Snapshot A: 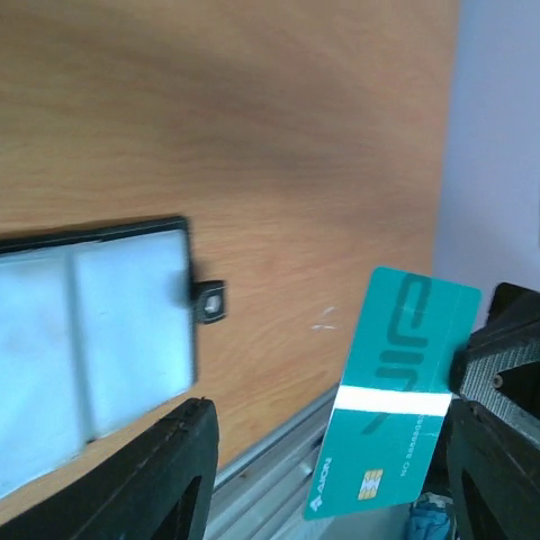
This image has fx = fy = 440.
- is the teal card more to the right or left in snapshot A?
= right
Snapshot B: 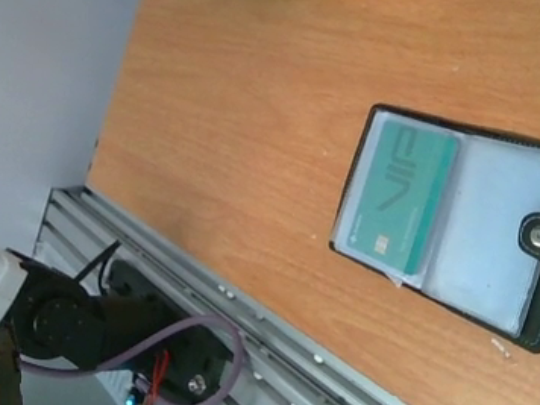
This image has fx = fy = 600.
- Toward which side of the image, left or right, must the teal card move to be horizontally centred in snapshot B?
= left
